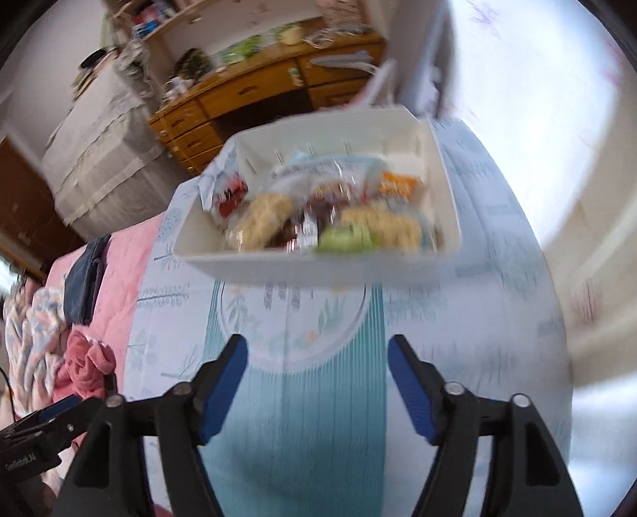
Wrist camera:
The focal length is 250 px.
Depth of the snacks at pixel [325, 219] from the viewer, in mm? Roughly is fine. 275
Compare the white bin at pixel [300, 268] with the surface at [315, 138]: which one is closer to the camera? white bin at pixel [300, 268]
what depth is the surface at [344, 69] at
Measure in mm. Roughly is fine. 808
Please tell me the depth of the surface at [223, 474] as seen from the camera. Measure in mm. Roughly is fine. 206
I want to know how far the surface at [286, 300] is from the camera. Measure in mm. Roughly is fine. 304
